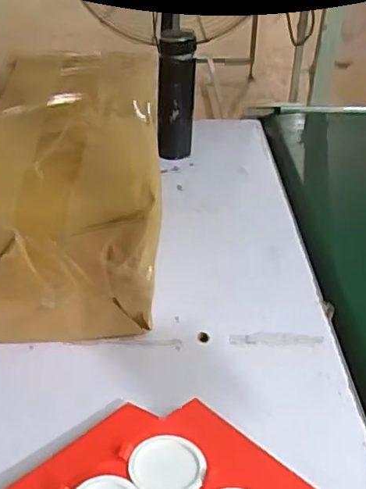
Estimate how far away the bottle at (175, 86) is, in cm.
106.5
